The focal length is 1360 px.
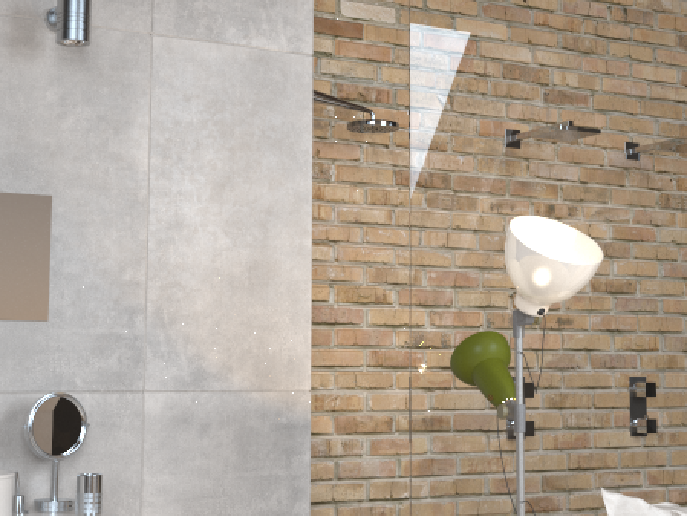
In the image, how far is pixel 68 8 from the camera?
13.0 feet

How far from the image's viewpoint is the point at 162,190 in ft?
14.1

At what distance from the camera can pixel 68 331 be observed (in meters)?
4.13

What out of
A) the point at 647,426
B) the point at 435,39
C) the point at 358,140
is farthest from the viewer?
the point at 358,140

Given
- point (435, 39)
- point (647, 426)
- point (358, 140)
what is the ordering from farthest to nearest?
point (358, 140), point (647, 426), point (435, 39)

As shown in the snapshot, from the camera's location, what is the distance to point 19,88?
4.11m

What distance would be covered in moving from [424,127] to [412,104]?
78 millimetres

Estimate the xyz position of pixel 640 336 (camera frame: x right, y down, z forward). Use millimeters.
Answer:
(957, 251, 4366)

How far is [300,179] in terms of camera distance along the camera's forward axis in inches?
179

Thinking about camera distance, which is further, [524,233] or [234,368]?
[234,368]

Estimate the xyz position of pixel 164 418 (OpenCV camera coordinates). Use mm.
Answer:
(-554, 497, 4247)

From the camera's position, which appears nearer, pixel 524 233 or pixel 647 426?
pixel 524 233

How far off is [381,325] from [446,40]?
1392 millimetres

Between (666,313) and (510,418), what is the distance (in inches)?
38.3

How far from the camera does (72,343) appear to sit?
4.13 m

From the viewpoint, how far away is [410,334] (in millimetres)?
3958

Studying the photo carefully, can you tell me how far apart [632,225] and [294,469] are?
1.35m

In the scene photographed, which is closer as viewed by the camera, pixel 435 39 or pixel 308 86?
pixel 435 39

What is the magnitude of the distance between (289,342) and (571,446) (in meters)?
0.97

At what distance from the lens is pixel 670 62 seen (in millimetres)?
4520

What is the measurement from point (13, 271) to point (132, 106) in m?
0.65

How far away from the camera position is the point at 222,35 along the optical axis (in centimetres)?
444

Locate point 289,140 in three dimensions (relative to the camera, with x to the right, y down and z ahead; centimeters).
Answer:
(-18, -39, 453)
